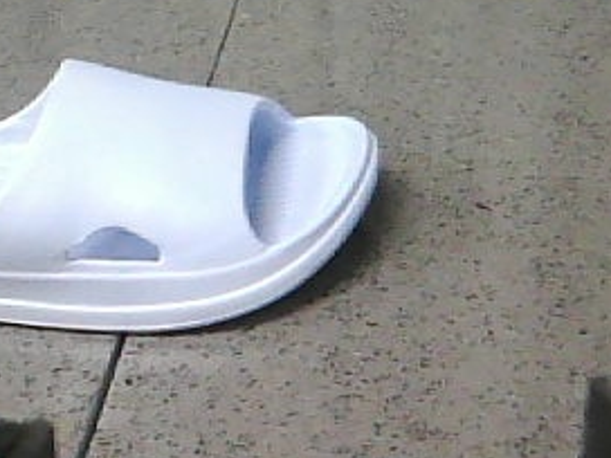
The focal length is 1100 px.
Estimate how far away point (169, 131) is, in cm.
39.2
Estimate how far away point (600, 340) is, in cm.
36.5
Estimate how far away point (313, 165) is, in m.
0.410
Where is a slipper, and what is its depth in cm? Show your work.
Position in the image: (135, 200)
Edges: (43, 324), (66, 62)
Apparent span = sqrt((66 - 43)^2 + (324 - 62)^2) = 263 px
True span ≈ 9.6 cm
Depth = focal length * true span / apparent span = 1100 * 9.6 / 263 = 40.2 cm
